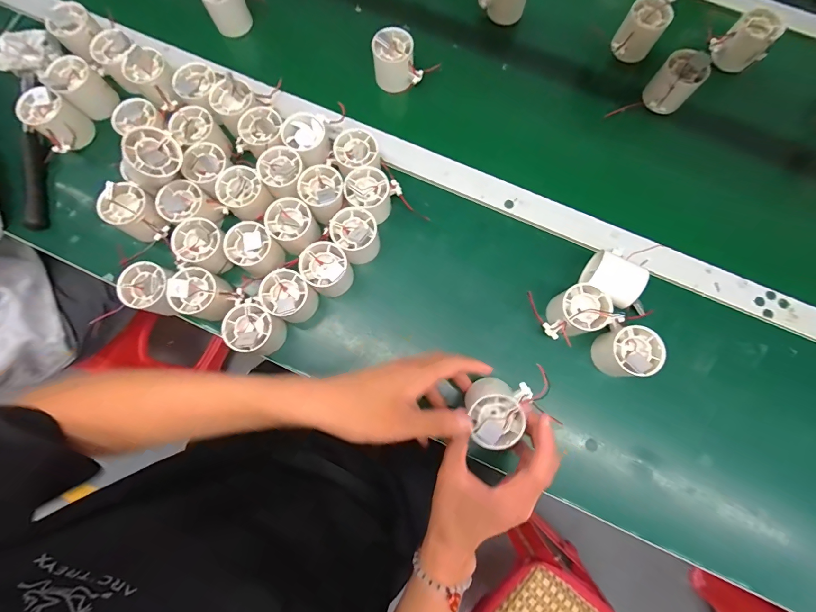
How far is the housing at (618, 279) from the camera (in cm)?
42.8
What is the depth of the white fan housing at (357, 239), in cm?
44.2
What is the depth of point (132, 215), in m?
0.41
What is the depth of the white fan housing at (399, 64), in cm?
49.4
